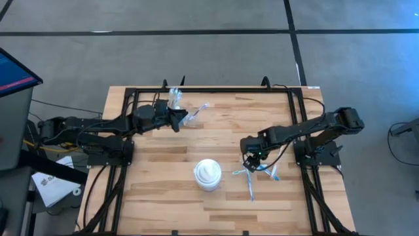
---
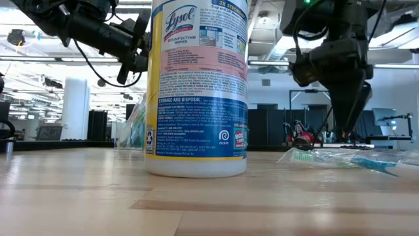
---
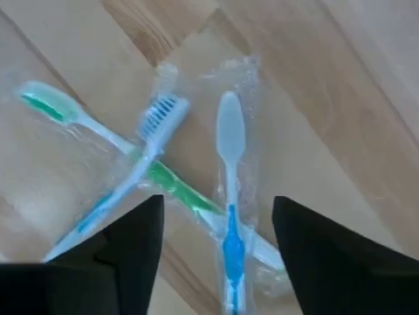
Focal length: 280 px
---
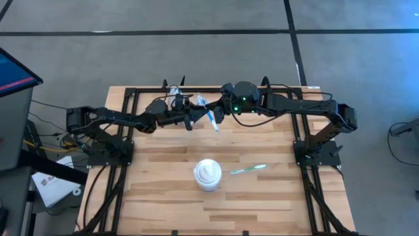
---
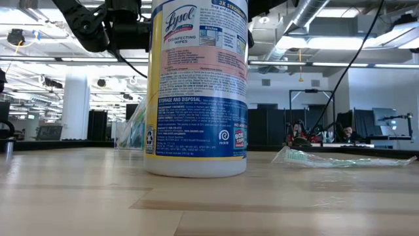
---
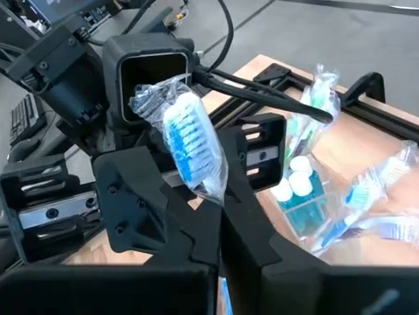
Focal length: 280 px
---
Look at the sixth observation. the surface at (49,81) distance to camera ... 19.4 centimetres.
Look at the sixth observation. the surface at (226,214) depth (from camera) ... 8.9 centimetres.
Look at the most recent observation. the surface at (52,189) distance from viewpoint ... 15.9 centimetres.
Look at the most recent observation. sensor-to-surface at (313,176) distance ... 35.6 centimetres.
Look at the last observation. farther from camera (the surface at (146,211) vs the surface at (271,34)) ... The surface at (271,34).
